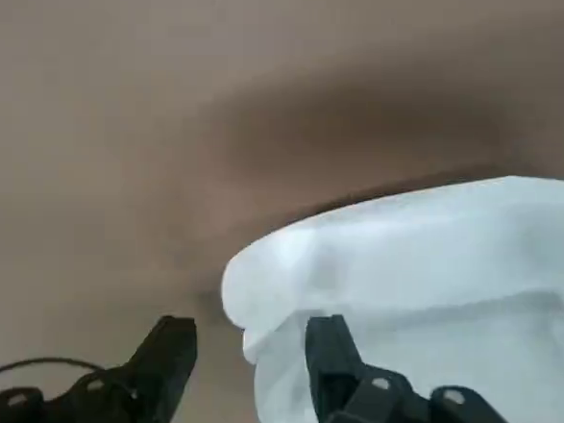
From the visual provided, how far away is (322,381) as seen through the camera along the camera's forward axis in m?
0.105

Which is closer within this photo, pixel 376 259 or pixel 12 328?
pixel 376 259

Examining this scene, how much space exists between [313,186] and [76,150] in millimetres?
99

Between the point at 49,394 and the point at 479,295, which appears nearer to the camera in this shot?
the point at 479,295

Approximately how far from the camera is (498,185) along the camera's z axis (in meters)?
0.137

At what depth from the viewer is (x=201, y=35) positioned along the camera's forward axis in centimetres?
12.9

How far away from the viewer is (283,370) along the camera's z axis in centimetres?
15.5

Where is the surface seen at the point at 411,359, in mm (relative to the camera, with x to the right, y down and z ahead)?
(60, 68, 172)

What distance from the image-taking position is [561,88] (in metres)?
0.126

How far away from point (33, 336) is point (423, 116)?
0.752ft

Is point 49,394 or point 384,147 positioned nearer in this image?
point 384,147

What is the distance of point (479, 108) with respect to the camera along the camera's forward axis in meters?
0.131

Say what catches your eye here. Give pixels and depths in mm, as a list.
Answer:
- box (437, 257): 157 mm

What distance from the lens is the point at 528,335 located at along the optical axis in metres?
0.167

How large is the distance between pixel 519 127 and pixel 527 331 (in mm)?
94

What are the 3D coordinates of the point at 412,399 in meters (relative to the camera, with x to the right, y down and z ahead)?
(0.033, 0.048, 0.095)

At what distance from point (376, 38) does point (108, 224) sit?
0.442 ft

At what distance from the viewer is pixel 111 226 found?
168 mm
